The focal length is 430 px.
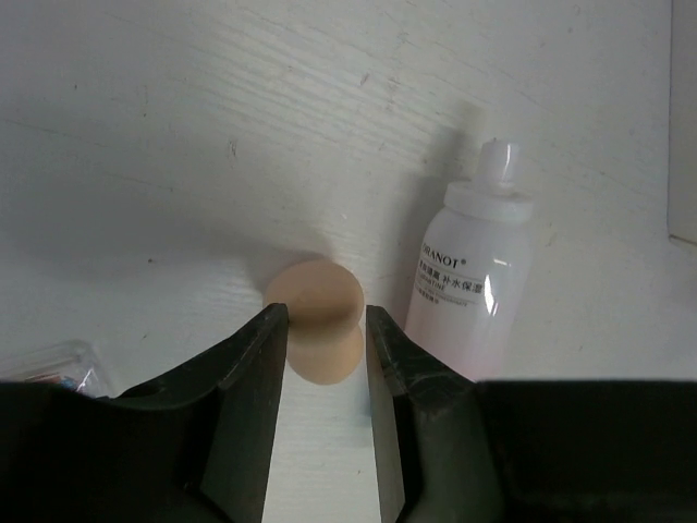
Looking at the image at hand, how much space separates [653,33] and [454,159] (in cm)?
10.9

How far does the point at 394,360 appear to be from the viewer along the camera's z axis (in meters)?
0.092

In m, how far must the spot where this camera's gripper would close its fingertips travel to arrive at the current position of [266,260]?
0.040

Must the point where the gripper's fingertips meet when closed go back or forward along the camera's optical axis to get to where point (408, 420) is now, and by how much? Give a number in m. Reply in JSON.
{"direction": "back", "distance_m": 0.092}

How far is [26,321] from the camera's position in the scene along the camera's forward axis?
0.506ft

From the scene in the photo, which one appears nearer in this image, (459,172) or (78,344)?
(78,344)

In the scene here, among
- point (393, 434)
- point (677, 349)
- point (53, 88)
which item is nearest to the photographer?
point (393, 434)

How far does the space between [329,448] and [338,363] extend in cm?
7.9

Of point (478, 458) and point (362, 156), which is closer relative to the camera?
point (478, 458)

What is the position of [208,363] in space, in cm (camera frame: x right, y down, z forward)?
(-2.8, 2.1, 9.0)

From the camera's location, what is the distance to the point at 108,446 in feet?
0.145

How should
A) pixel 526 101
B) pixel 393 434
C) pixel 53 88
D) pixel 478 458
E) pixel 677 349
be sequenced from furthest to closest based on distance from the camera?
pixel 677 349, pixel 526 101, pixel 53 88, pixel 393 434, pixel 478 458

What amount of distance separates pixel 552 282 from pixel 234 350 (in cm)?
19.7

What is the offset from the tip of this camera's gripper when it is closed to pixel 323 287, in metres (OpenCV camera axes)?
(-0.001, -0.008, 0.017)

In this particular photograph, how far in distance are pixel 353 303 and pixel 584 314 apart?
0.168 metres

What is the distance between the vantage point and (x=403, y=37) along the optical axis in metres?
0.157

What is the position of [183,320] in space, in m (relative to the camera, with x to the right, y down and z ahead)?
(-0.064, 0.022, 0.174)

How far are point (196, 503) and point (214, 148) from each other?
117mm

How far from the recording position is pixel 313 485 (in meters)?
0.238

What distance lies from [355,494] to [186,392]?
0.218 m

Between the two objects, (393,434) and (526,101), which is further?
(526,101)

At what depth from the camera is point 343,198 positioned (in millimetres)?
175

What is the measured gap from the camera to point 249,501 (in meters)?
0.095

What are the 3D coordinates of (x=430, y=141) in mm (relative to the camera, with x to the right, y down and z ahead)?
(38, -52, 177)

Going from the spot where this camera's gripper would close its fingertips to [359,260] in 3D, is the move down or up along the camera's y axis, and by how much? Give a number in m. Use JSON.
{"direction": "up", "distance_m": 0.019}

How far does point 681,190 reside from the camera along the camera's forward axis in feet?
0.742

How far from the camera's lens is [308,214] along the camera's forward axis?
0.173 metres
